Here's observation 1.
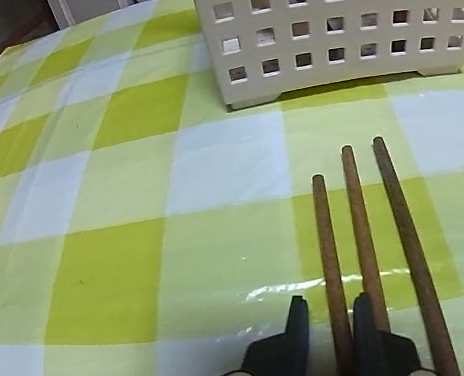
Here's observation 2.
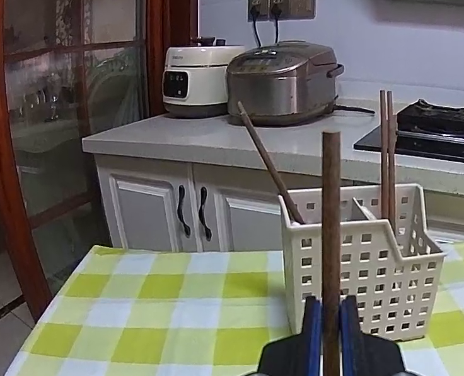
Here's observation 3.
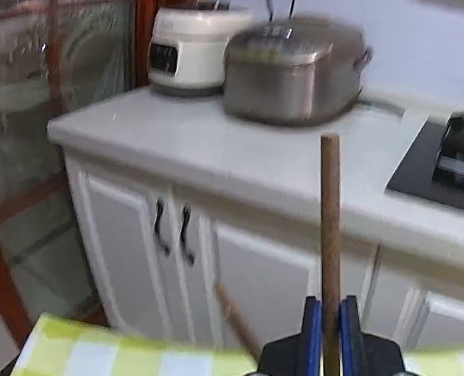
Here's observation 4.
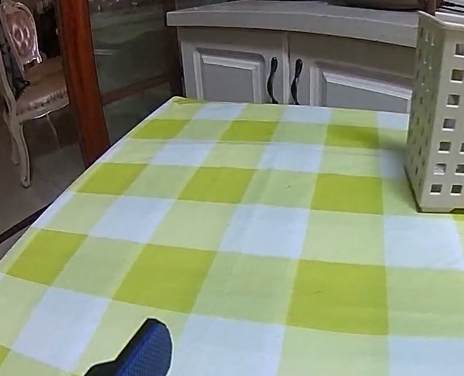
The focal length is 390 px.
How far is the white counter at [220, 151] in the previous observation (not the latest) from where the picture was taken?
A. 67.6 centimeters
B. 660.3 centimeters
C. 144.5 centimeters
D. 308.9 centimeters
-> A
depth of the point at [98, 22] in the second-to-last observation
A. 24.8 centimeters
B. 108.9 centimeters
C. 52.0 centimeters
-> B
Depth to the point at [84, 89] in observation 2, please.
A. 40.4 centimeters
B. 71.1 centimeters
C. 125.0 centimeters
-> C
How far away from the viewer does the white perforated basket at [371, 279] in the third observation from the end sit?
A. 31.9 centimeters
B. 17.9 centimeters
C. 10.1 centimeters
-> A
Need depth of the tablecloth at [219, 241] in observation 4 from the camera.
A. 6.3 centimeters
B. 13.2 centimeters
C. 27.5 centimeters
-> C
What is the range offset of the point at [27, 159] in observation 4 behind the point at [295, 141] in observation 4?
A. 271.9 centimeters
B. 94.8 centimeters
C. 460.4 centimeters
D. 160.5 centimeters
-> D
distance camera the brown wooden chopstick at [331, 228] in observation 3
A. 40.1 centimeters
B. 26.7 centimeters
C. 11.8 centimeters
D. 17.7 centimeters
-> C
